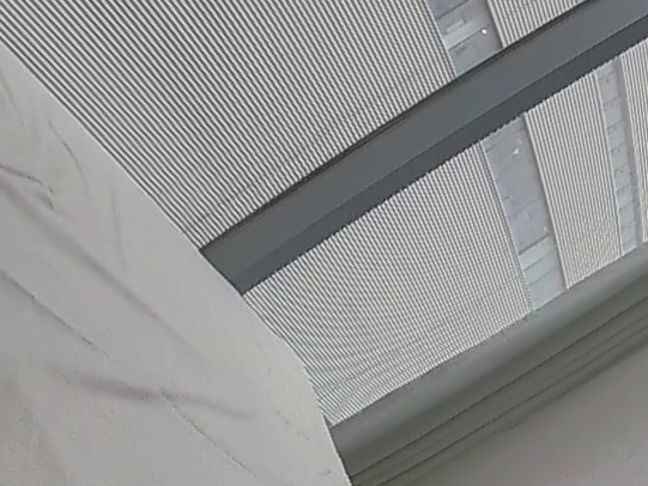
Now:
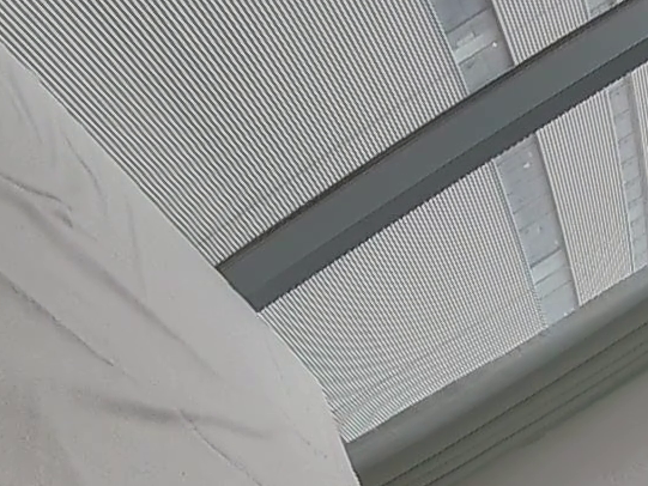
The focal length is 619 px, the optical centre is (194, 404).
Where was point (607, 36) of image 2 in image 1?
[594, 21]
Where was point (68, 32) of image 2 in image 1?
[52, 16]
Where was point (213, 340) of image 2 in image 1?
[195, 322]
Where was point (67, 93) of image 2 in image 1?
[51, 77]
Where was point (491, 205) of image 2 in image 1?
[478, 189]
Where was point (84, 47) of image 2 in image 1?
[67, 30]
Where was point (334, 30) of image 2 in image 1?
[318, 13]
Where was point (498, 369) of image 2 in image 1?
[482, 352]
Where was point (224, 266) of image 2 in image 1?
[208, 248]
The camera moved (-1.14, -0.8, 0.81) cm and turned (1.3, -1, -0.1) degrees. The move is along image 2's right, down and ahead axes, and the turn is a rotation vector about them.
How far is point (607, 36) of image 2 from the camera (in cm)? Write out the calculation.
In image 1: (594, 21)
Lens distortion: too large to triangulate
Depth ≈ 117.9 cm
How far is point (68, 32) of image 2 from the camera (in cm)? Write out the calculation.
In image 1: (52, 16)
Lens distortion: too large to triangulate
Depth ≈ 105.8 cm
